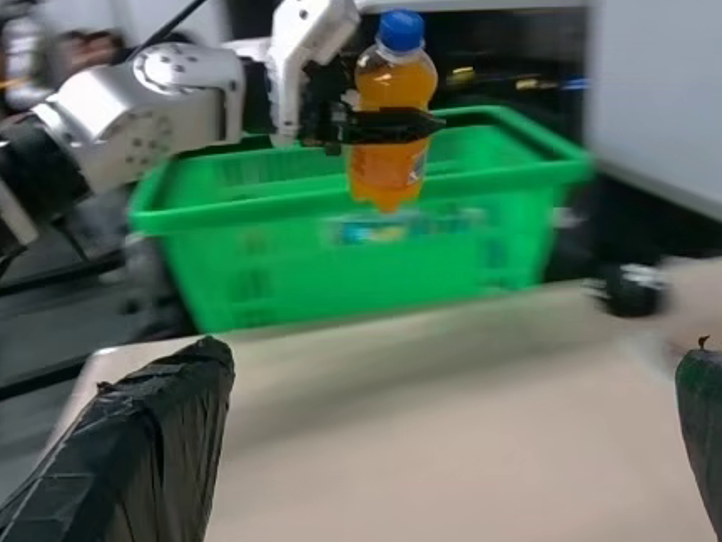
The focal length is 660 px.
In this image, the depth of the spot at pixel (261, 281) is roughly 615 mm.
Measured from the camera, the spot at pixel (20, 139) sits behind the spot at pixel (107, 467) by 318 mm.
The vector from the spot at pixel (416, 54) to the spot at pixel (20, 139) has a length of 234 mm.
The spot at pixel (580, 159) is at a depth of 611 mm.
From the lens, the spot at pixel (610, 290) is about 562 mm away.
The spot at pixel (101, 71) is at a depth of 407 mm.
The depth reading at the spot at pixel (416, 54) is 409 mm.
